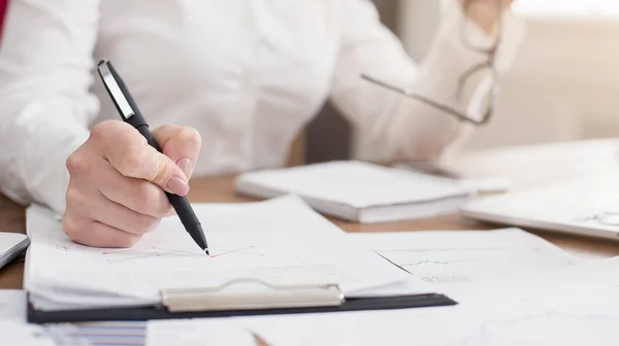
Q1. Depth estimate for the metal clipboard clip, please. Use inches. Digits only.
A1. 26

Q2. Figure out the depth difference between the point at (46, 89) and the closer black pen at pixel (142, 128)
Use inches. Digits only.
A2. 9

Q3. What distance is the clipboard at pixel (240, 304) from the camera at? Use inches. Digits only.
A3. 26

Q4. Is the point at (38, 142) in front of the point at (323, 288), as seen from the camera? True or false?
A4. false

Q5. Say the depth of the black clipboard at pixel (172, 315). Use inches. Digits only.
A5. 25

Q6. How far is the black pen at pixel (142, 128) from the black clipboard at pixel (172, 315)? Use inches. Digits only.
A6. 8

